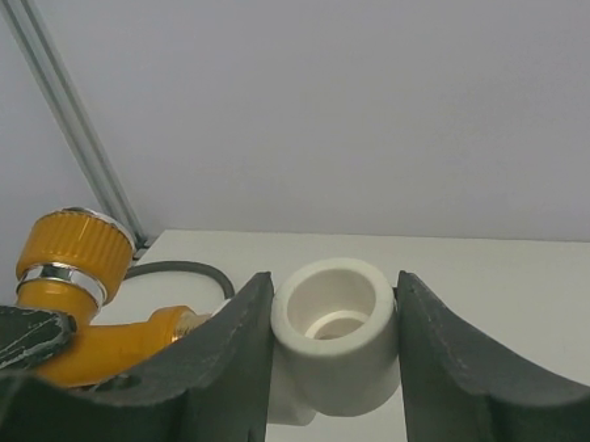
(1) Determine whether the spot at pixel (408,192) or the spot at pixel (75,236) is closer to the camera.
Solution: The spot at pixel (75,236).
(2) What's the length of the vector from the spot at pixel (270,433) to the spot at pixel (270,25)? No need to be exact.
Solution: ~43 cm.
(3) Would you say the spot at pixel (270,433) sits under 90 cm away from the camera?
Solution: Yep.
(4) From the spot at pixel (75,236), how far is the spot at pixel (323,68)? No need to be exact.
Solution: ~44 cm.
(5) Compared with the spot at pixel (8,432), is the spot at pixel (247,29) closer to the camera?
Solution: Nope.
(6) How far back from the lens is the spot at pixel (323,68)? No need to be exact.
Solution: ~58 cm.
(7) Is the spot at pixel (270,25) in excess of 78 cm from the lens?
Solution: Nope.
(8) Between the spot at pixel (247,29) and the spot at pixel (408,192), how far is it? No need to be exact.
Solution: ~27 cm.
